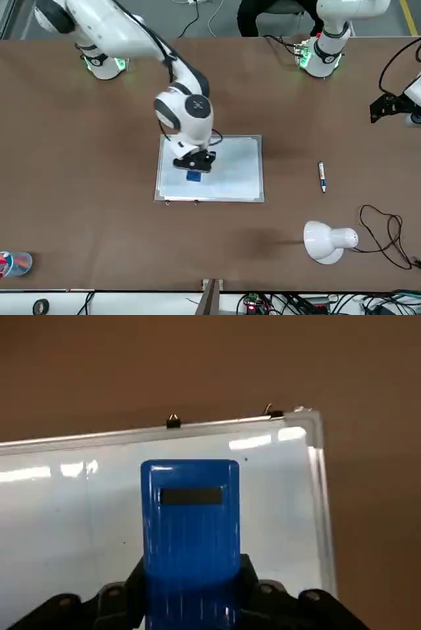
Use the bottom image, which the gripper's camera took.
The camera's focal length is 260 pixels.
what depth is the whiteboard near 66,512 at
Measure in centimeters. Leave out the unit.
29.1
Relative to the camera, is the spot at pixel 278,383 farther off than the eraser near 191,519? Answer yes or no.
Yes.
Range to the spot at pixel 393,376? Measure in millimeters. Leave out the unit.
324
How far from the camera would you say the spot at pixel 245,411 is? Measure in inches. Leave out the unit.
12.2
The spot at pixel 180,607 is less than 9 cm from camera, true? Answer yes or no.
No.
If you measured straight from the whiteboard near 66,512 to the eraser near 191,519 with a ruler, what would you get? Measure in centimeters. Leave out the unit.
23.0
